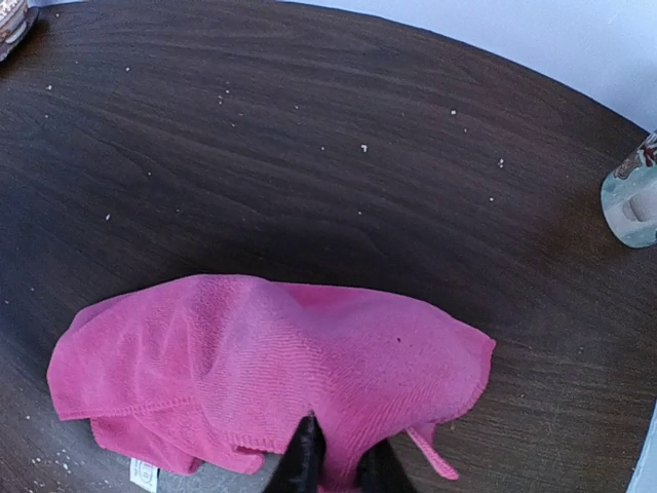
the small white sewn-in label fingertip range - 22 centimetres
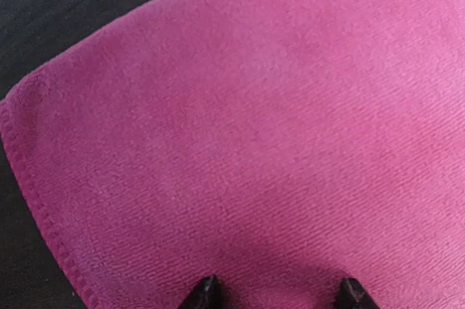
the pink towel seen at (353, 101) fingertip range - 6 centimetres
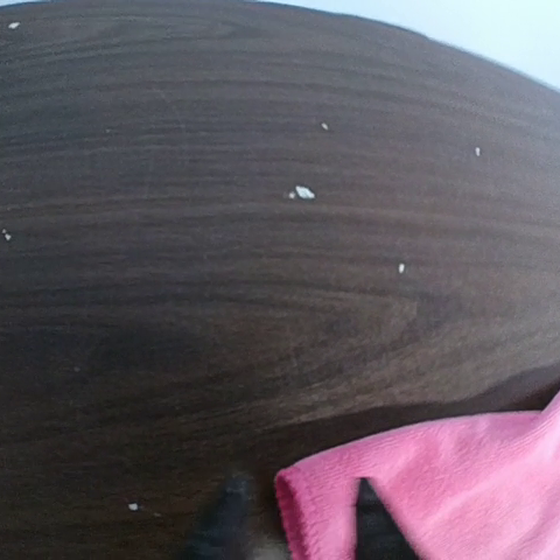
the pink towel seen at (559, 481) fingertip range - 15 centimetres
